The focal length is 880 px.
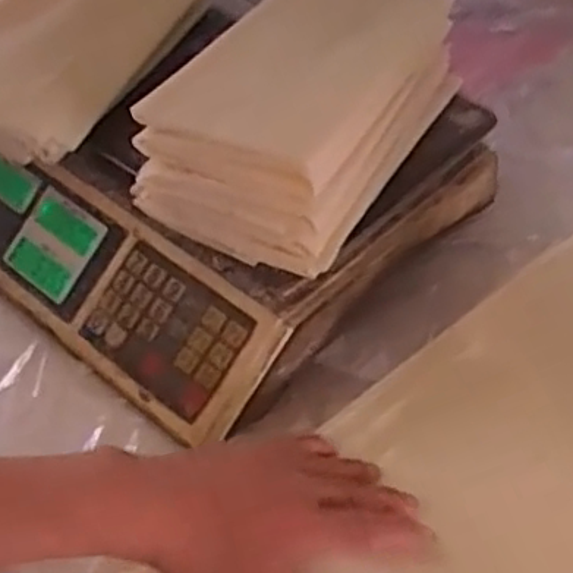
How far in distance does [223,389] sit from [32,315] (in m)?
0.153

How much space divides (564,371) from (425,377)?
8.5cm

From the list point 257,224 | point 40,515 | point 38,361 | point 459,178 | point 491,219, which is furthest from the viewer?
point 491,219

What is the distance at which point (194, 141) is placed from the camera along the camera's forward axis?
1.562 ft

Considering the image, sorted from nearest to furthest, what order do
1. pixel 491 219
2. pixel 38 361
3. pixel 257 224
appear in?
1. pixel 257 224
2. pixel 38 361
3. pixel 491 219

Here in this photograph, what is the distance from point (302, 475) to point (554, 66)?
0.616 m

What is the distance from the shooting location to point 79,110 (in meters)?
0.565

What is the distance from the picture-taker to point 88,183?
1.965 feet

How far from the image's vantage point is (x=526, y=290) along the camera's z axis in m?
0.588

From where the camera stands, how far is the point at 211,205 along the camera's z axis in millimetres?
497

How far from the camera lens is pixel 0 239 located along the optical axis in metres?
0.618

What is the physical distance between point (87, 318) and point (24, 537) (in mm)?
213

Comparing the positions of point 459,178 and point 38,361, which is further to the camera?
point 459,178

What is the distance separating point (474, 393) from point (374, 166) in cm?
14.9

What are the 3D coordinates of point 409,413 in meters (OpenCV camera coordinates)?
(0.073, 0.076, 0.528)

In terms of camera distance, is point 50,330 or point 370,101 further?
point 50,330

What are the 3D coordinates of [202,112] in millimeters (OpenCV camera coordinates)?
(-46, -96, 483)

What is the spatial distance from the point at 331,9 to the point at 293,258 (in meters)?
0.207

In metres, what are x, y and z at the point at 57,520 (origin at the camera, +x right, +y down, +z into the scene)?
(-0.103, 0.106, 0.389)

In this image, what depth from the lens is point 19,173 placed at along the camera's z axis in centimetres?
62.0

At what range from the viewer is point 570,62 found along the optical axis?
910 mm

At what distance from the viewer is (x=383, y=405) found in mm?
534

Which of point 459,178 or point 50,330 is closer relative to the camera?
point 50,330
